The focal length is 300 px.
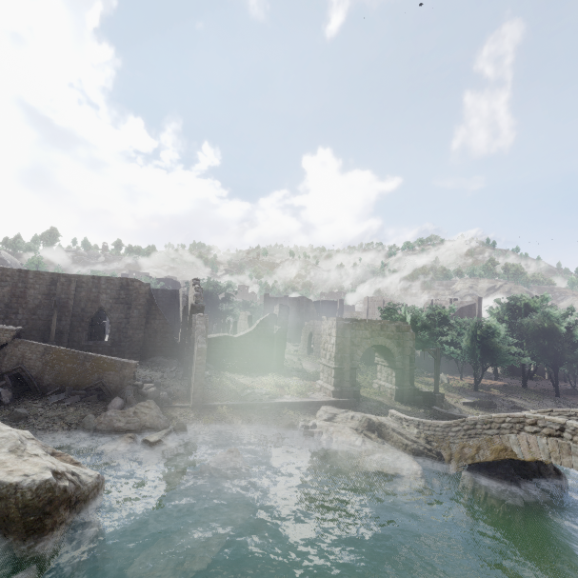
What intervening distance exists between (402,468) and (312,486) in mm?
4568

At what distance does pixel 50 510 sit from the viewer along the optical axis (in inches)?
324

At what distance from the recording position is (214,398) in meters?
20.4

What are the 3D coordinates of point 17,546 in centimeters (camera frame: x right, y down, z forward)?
(-697, 665, 785)

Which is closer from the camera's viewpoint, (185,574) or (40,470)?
(40,470)

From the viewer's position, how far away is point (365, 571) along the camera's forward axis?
994 cm

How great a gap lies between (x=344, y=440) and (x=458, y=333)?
1105 inches

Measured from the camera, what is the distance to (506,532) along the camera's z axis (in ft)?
40.8

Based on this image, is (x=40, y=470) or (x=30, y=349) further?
(x=30, y=349)

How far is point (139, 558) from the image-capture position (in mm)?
9563

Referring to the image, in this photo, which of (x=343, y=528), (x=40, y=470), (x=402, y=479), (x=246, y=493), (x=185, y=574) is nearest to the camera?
(x=40, y=470)

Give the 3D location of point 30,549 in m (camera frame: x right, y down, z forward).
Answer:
(-6.67, 6.78, 7.89)

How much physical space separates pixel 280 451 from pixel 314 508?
151 inches

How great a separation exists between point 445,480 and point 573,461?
5798 millimetres

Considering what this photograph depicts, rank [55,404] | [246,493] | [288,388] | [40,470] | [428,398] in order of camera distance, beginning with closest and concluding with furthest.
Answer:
1. [40,470]
2. [246,493]
3. [55,404]
4. [288,388]
5. [428,398]

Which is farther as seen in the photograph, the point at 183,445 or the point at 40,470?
the point at 183,445

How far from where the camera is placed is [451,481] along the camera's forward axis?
15.1 m

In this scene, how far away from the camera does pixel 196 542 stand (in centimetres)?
1031

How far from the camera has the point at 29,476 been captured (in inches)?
318

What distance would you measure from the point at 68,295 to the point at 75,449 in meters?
16.1

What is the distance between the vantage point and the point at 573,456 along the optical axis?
36.0 ft

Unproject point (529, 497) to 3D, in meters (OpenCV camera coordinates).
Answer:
(11.01, 9.59, 13.77)

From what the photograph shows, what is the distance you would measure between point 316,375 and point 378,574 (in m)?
19.7
